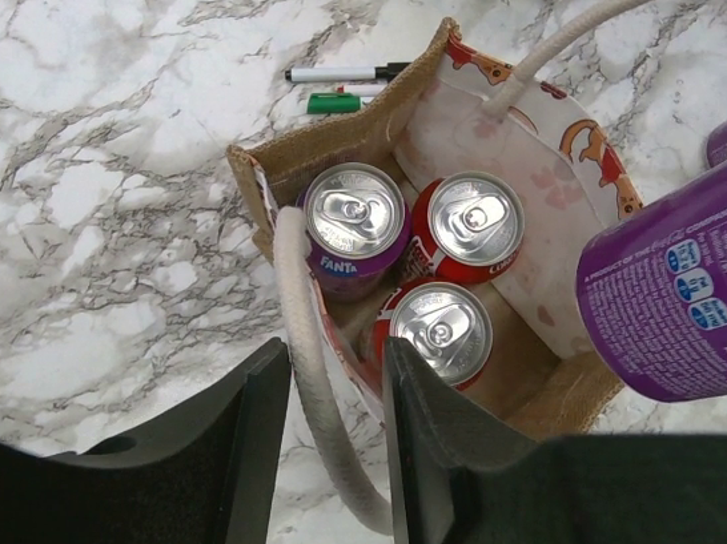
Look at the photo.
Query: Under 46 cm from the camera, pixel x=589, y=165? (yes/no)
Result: yes
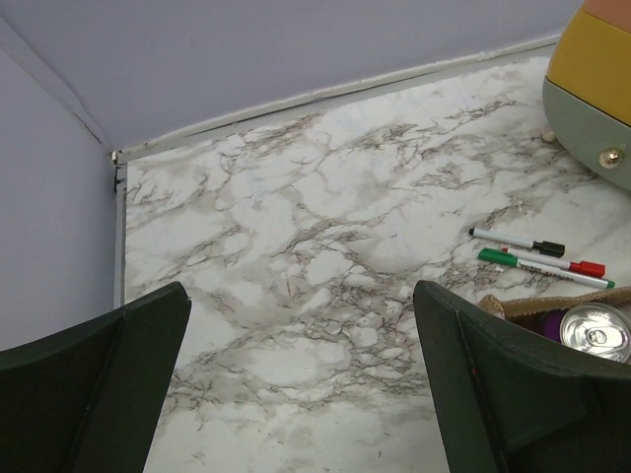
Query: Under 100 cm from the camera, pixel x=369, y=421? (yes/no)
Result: yes
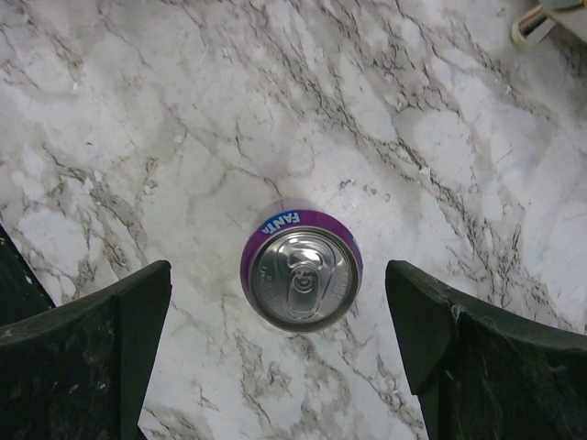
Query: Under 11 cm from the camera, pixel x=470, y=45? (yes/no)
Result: no
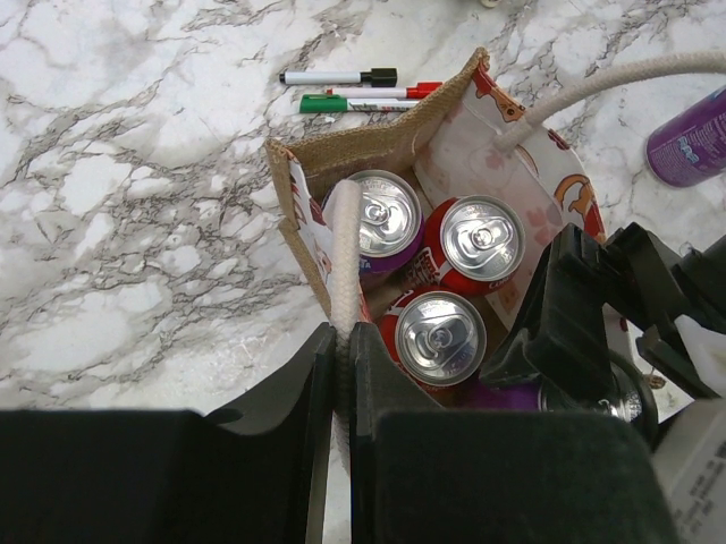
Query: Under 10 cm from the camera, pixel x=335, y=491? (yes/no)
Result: yes
